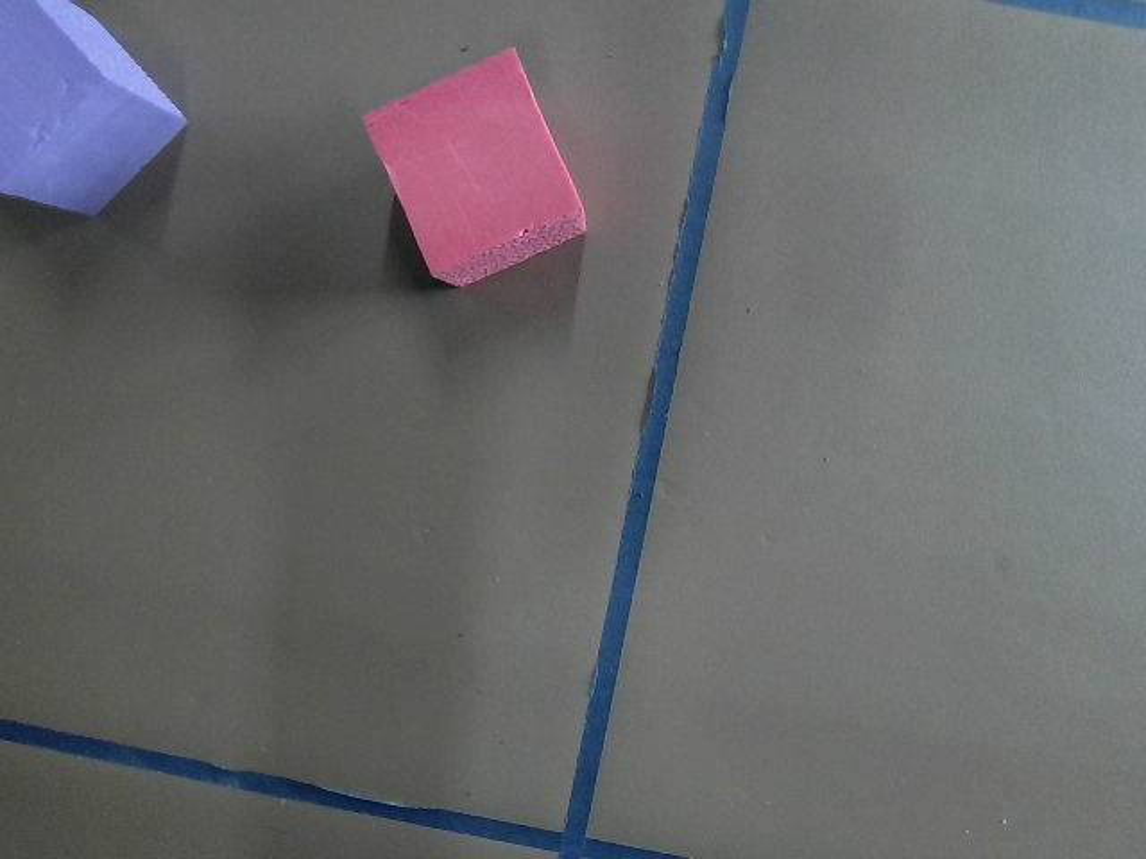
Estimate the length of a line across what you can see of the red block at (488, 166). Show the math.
Physical size: about 5.7 cm
Endpoints: (403, 205), (550, 139)
Size in pixels = sqrt((550 - 403)^2 + (205 - 139)^2) = 161 px
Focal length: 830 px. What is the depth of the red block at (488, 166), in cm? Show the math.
Distance = focal length * physical size / size in pixels = 830 * 5.7 / 161 = 29.4 cm
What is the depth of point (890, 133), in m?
0.34
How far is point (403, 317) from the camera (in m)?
0.36
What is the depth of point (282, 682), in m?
0.37
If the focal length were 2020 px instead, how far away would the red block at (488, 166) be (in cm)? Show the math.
Distance = focal length * physical size / size in pixels = 2020 * 5.7 / 161 = 71.5 cm
